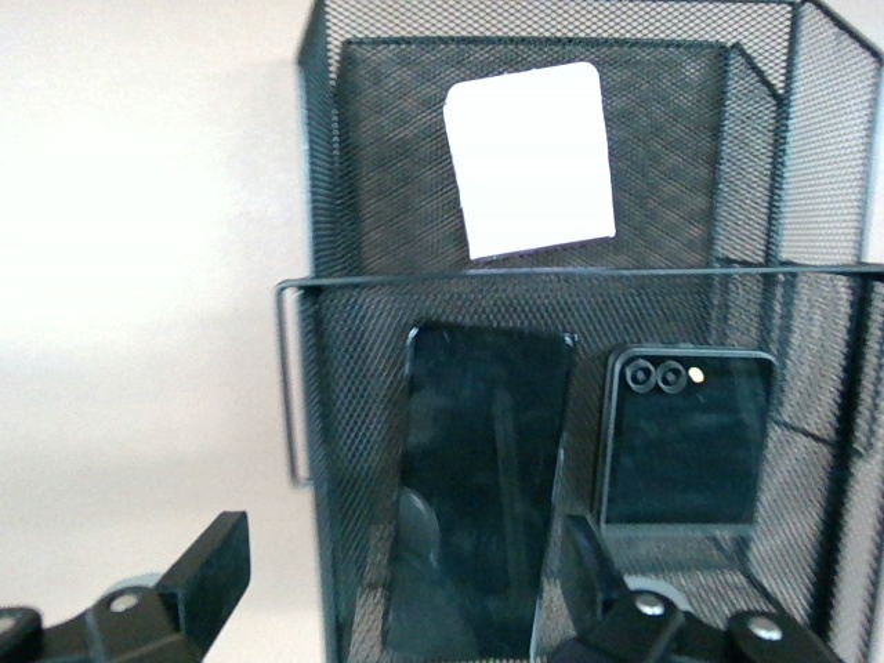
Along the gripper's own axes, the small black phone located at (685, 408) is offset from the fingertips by 11.4 cm to the right, 2.0 cm up and 6.6 cm forward.
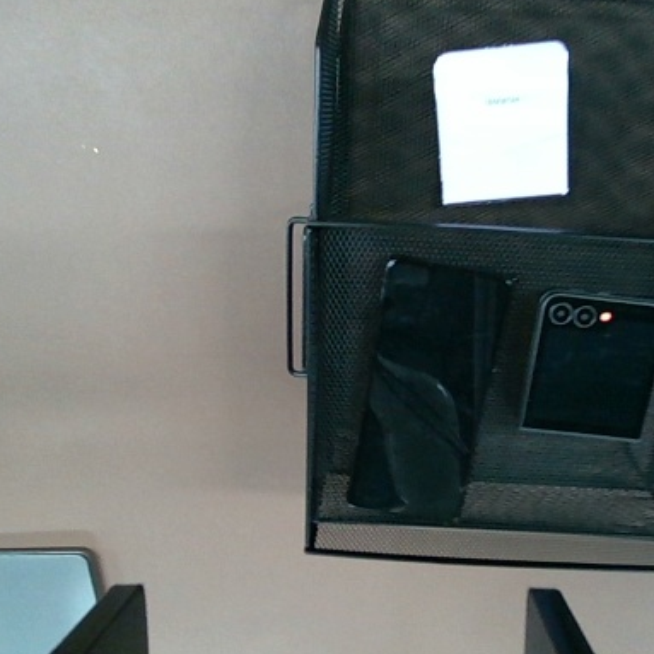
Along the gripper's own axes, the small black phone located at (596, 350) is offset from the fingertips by 12.9 cm to the right, 4.5 cm up and 20.8 cm forward.
